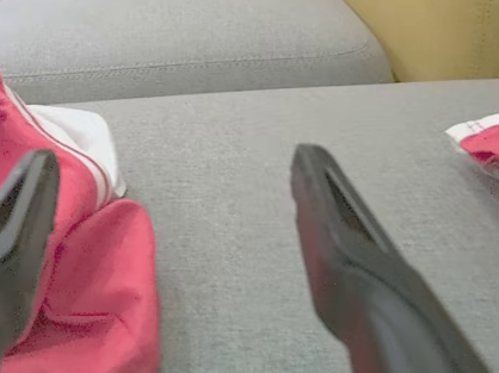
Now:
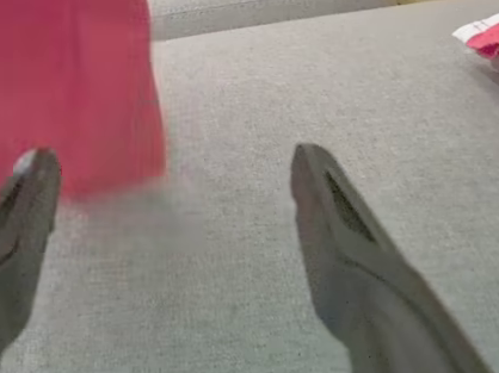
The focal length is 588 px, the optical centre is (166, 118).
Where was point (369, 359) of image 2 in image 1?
on the gripper
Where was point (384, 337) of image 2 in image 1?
on the gripper
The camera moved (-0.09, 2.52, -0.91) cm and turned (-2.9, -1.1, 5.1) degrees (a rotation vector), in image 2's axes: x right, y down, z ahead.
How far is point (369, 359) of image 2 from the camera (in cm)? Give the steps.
Match in image 1: it moves with the camera, so can't triangulate
Depth by eye: about 7.3 cm
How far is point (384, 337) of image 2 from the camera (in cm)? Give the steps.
Match in image 1: it moves with the camera, so can't triangulate
Depth by eye: about 7.0 cm
